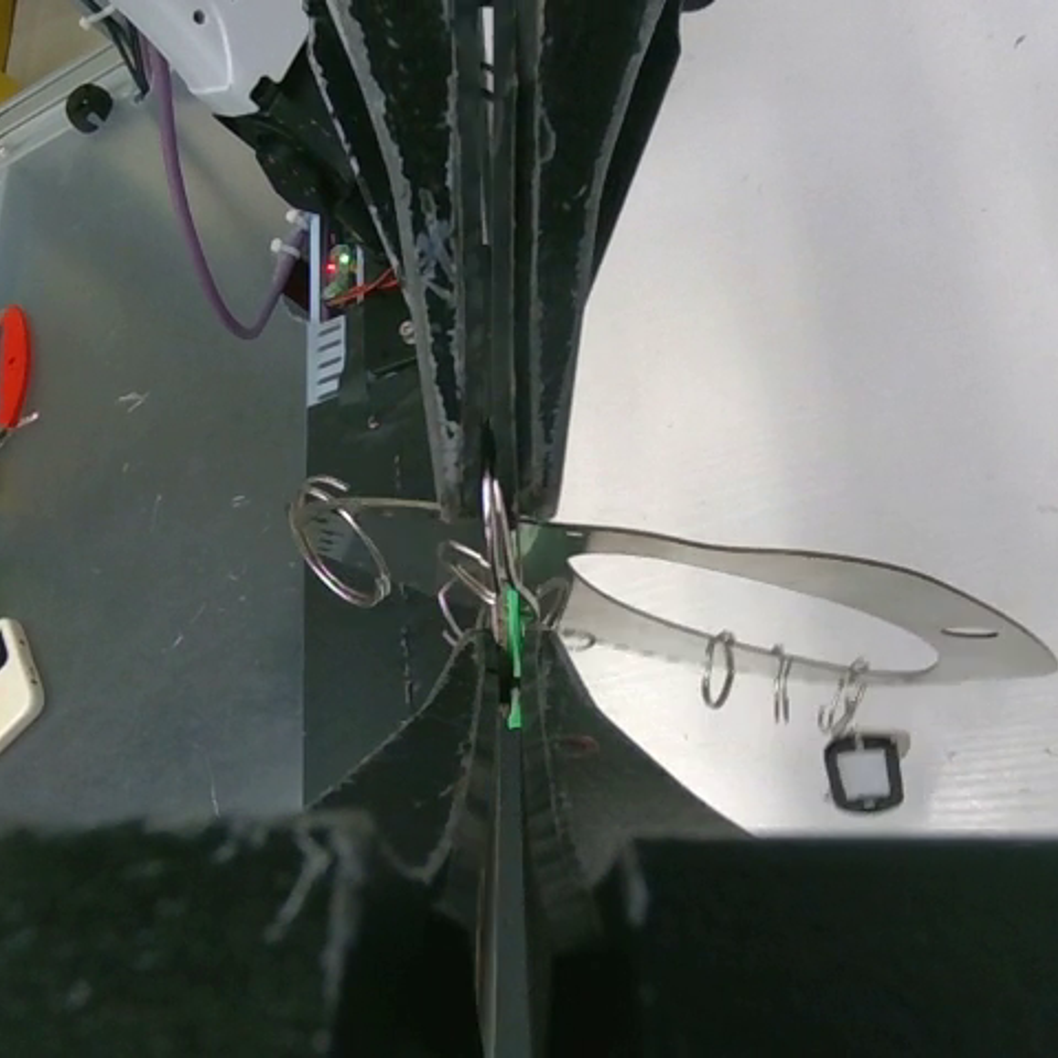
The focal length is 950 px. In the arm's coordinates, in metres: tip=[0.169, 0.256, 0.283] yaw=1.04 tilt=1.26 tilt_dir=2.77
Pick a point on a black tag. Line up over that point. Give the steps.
Black tag: at (865, 772)
Spot straight below the gripper: (824, 787)
Error right in the picture ≈ 0.017 m
Error up in the picture ≈ 0.005 m
Picture right, in the arm's axes = (cos(yaw), sin(yaw)) = (cos(1.04), sin(1.04)) = (0.506, 0.862)
Picture up, in the arm's axes = (-sin(yaw), cos(yaw)) = (-0.862, 0.506)
Move = error right × picture right + error up × picture up = 0.017 × (0.506, 0.862) + 0.005 × (-0.862, 0.506) = (0.004, 0.017) m
Goal = tip + move = (0.169, 0.256) + (0.004, 0.017) = (0.173, 0.273) m
Distance to move = √(0.004² + 0.017²) = 0.017 m
Already lined up (within 0.02 m)? 0.017 < 0.02, so yes
